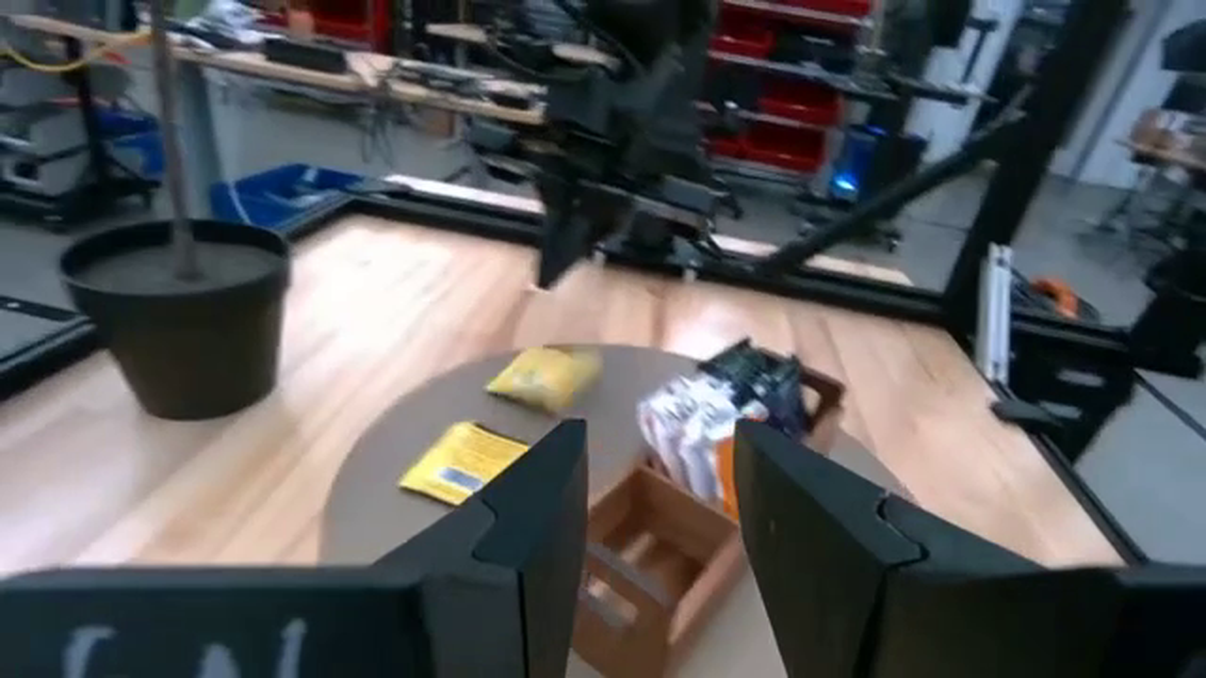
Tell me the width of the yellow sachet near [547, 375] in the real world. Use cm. 7.5 centimeters.
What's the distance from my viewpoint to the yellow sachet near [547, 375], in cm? 47.4 centimeters.
